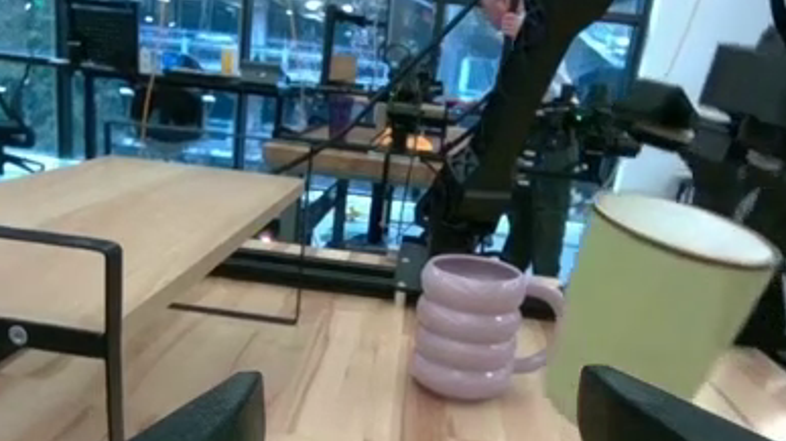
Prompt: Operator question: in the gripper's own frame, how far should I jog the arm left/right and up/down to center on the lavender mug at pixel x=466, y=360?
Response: Right: 76 millimeters, then down: 185 millimeters.

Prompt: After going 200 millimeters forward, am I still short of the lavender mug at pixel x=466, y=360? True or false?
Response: True.

